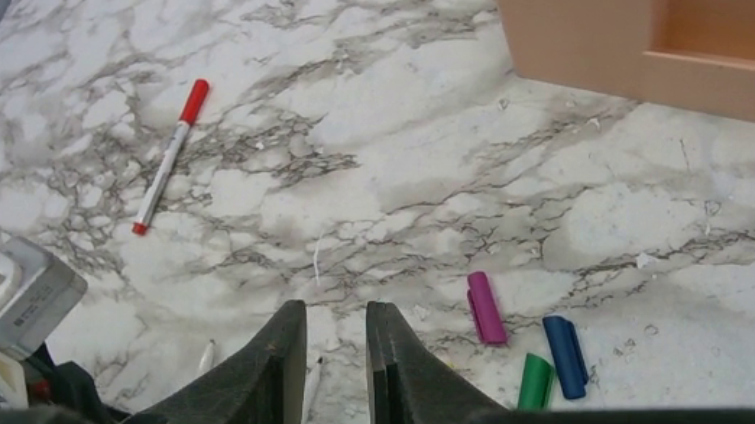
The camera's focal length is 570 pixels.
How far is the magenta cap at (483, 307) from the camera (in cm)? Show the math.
Physical span ≈ 4.1 cm
Edge pixels: (472, 273), (495, 343)
Span in the image = sqrt((495 - 472)^2 + (343 - 273)^2) = 74 px
Distance = focal length * physical span / span in the image = 570 * 4.1 / 74 = 31.6 cm
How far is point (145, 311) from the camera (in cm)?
41.6
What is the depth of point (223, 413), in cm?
7.8
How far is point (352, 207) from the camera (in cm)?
37.9
